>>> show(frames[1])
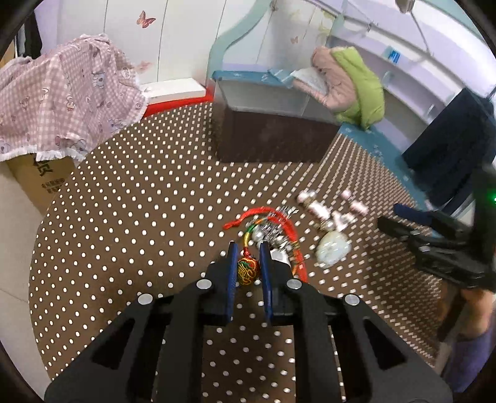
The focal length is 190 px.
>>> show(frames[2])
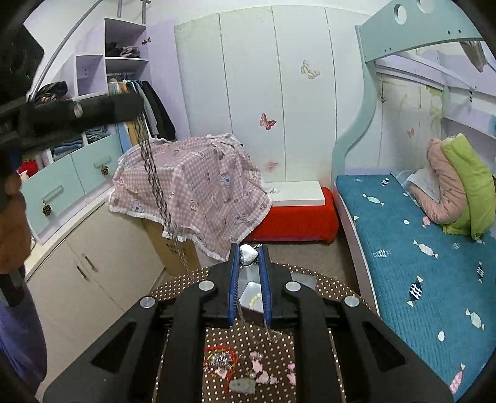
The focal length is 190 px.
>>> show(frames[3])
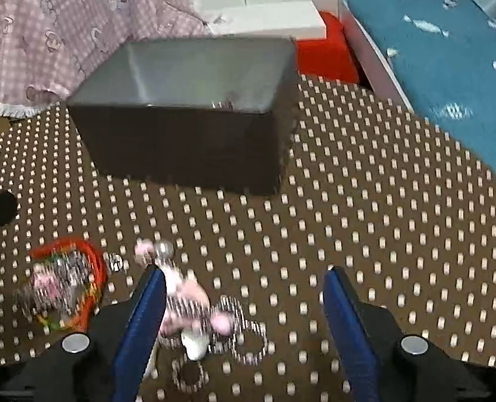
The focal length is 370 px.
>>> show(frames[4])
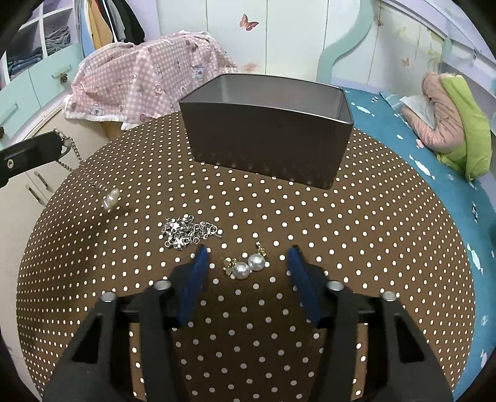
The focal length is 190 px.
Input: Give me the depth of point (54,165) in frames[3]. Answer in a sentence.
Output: The camera sees point (54,165) in frames[3] at a depth of 28.5 cm.
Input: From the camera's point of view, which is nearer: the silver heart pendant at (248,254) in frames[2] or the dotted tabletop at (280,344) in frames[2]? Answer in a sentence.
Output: When the silver heart pendant at (248,254) in frames[2] and the dotted tabletop at (280,344) in frames[2] are compared by distance to the camera, the closer is the silver heart pendant.
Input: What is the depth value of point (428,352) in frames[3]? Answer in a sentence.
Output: The camera's distance to point (428,352) in frames[3] comes out to 7.0 cm.
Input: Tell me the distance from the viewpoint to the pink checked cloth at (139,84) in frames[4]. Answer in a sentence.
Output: The distance between the lens and the pink checked cloth at (139,84) in frames[4] is 51.7 cm.
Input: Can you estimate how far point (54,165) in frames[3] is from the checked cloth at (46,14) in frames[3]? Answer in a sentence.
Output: The segment joining the checked cloth at (46,14) in frames[3] and point (54,165) in frames[3] has a length of 59.0 cm.
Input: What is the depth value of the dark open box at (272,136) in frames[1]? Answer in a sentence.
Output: In camera coordinates, the dark open box at (272,136) in frames[1] has a depth of 19.3 cm.
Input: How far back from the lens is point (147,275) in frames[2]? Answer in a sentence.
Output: The camera sees point (147,275) in frames[2] at a depth of 109.1 cm.
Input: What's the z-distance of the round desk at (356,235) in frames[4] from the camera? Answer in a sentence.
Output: The round desk at (356,235) in frames[4] sits 13.3 cm from the camera.
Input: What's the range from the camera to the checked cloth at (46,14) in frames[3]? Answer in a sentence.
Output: Judging by eye, the checked cloth at (46,14) in frames[3] is 64.7 cm from the camera.
